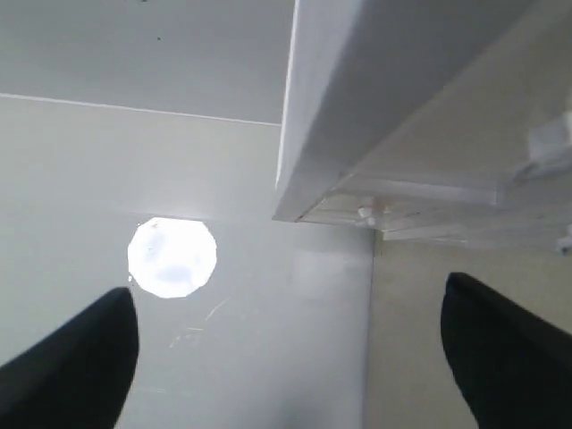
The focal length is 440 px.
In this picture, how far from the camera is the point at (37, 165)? 746 millimeters
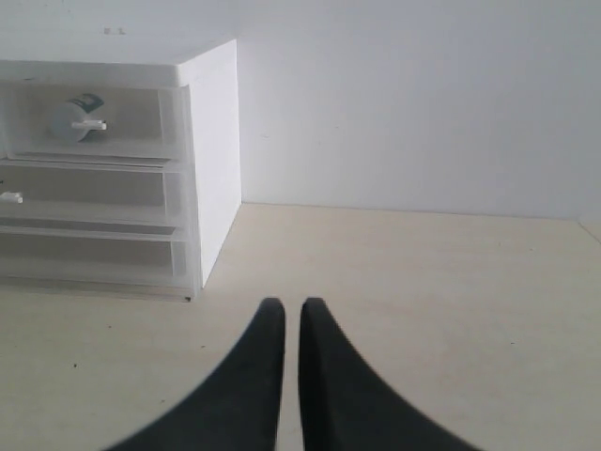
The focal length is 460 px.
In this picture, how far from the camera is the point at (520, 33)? 594 millimeters
